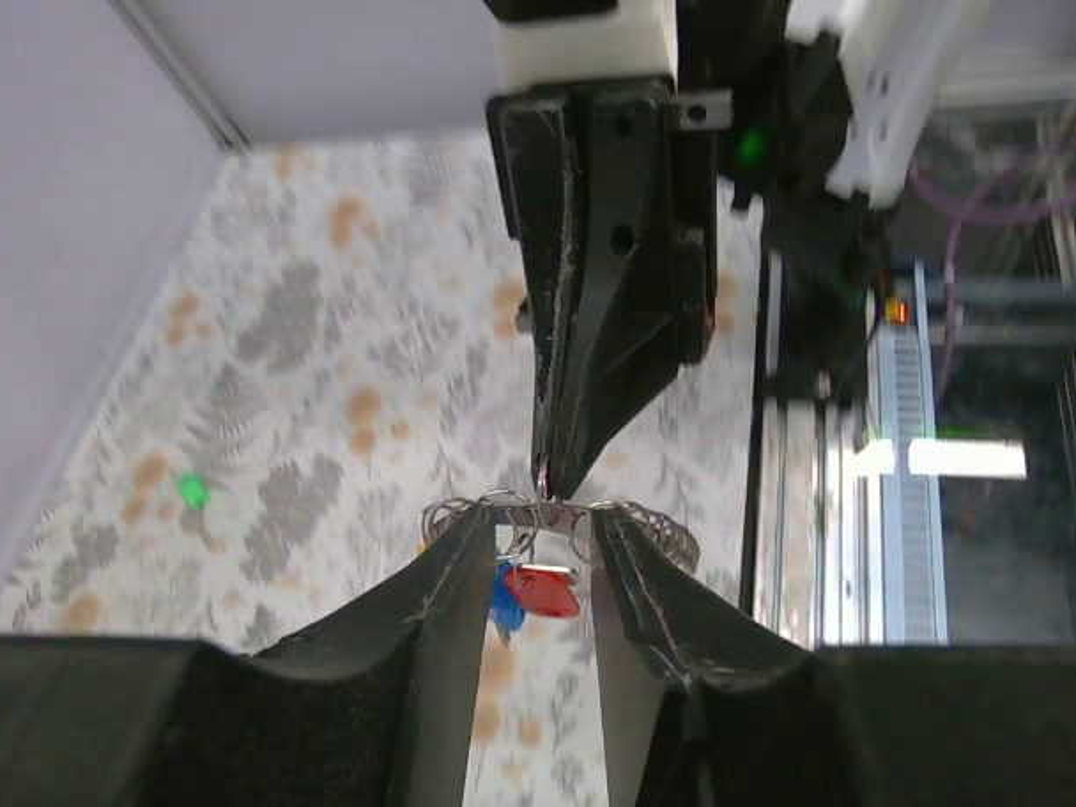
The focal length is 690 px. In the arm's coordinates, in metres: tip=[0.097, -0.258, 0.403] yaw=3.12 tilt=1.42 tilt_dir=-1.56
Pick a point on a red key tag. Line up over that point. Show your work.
Red key tag: at (544, 593)
Going straight down, the gripper lands at: (663, 744)
Error right in the picture ≈ -0.015 m
Error up in the picture ≈ 0.008 m
Picture right, in the arm's axes = (cos(yaw), sin(yaw)) = (cos(3.12), sin(3.12)) = (-1.000, 0.022)
Picture up, in the arm's axes = (-sin(yaw), cos(yaw)) = (-0.022, -1.000)
Move = error right · picture right + error up · picture up = -0.015 · (-1.000, 0.022) + 0.008 · (-0.022, -1.000) = (0.015, -0.008) m
Goal = tip + move = (0.097, -0.258) + (0.015, -0.008) = (0.112, -0.266) m
Length of the move = √(0.015² + (-0.008)²) = 0.017 m
Lined up to begin with (within 0.02 m)? 0.017 < 0.02, so yes
